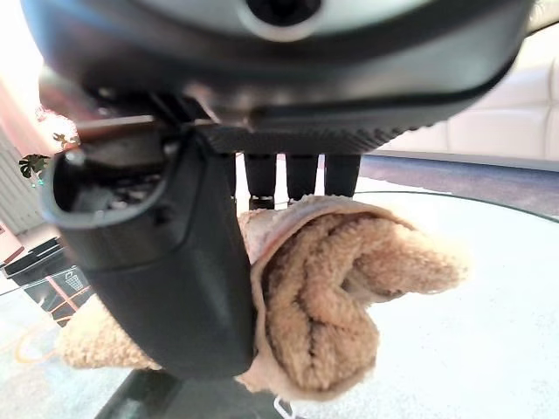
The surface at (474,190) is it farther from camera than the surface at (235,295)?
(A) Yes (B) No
A
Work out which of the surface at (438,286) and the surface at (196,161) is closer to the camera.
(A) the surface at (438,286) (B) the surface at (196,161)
B
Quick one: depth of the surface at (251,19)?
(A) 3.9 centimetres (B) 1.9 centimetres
A
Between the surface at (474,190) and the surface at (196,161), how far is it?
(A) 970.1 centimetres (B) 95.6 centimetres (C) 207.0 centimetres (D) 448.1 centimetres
B
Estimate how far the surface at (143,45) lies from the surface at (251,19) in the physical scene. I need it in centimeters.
1.8 centimetres
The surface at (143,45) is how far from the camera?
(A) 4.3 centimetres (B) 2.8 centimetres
A
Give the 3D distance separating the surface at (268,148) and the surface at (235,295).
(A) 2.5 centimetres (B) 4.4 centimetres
B
